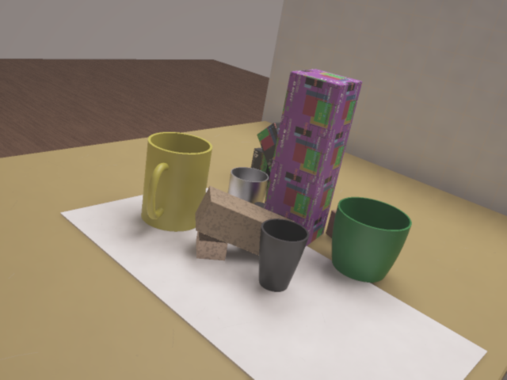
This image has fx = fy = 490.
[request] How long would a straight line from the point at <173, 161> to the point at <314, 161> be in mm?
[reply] About 175 mm.
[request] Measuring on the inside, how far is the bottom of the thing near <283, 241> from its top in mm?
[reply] About 66 mm.
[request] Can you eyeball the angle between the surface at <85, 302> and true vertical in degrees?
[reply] About 90°.
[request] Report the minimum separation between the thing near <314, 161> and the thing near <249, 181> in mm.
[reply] About 39 mm.
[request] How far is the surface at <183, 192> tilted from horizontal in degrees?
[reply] About 90°.
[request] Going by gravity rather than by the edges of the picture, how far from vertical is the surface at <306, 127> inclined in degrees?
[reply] About 0°.
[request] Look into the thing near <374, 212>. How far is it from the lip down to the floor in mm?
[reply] About 77 mm.
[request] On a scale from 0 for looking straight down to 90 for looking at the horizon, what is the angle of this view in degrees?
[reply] About 67°.
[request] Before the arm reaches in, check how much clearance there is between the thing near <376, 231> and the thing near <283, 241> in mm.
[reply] About 60 mm.
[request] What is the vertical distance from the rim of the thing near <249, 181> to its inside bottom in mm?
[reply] About 38 mm.
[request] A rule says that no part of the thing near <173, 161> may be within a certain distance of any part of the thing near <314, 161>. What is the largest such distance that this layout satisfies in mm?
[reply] About 81 mm.
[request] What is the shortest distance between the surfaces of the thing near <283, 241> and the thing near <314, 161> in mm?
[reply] About 70 mm.
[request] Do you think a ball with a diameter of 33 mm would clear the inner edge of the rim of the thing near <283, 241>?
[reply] Yep.
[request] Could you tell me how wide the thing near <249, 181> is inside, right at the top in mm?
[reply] About 56 mm.
